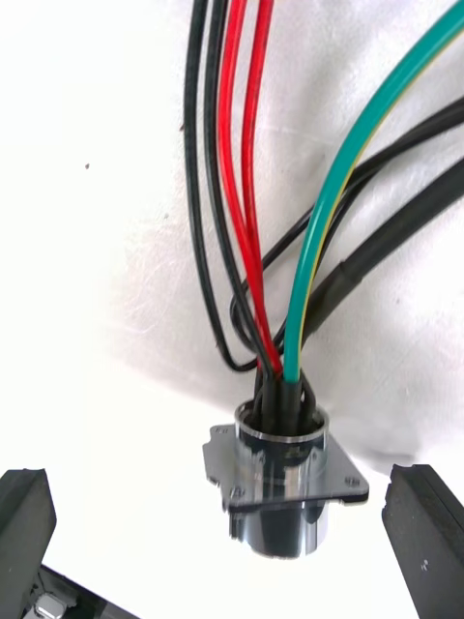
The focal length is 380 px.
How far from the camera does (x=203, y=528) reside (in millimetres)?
151

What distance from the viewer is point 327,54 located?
62 millimetres

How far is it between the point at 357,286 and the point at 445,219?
0.020m

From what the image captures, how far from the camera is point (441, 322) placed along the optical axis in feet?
0.250

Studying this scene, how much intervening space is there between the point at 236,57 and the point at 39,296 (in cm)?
9.2

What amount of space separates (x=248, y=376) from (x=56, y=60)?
0.282 ft

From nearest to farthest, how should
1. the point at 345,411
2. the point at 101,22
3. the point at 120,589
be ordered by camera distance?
the point at 101,22
the point at 345,411
the point at 120,589

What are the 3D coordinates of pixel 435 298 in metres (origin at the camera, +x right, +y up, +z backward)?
(0.041, 0.002, -0.074)

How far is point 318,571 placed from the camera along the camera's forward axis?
135mm

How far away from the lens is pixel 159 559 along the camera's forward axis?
180mm

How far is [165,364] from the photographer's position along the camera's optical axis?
0.369ft

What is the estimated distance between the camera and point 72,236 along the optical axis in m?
0.102

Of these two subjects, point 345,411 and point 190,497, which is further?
point 190,497

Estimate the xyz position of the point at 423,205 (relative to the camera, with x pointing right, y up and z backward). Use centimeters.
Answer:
(3.4, 1.8, -6.6)

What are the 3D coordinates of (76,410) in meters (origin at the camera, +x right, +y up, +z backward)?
(-0.058, -0.039, -0.143)

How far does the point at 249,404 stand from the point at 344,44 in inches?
2.85

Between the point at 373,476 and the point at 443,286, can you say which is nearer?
the point at 443,286

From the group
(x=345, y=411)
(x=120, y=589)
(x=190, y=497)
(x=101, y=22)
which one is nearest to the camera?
(x=101, y=22)

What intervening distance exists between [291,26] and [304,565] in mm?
160

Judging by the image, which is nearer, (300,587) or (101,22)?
(101,22)

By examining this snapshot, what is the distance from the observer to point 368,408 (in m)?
0.093

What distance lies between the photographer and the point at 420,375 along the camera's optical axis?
84 mm

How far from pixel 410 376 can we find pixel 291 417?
29mm
